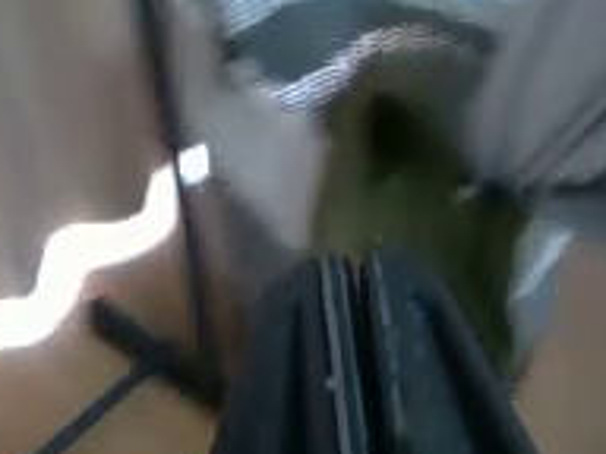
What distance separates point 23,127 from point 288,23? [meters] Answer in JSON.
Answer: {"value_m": 0.31}
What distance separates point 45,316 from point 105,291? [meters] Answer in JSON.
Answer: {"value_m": 0.08}
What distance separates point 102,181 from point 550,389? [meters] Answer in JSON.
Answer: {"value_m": 0.59}
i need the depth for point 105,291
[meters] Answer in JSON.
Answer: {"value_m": 1.24}
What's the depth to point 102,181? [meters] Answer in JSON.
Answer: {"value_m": 1.26}
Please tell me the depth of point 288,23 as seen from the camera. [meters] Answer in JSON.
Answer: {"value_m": 1.13}
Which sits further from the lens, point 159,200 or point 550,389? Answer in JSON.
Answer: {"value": "point 159,200"}
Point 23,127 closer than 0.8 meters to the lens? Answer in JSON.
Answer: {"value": false}
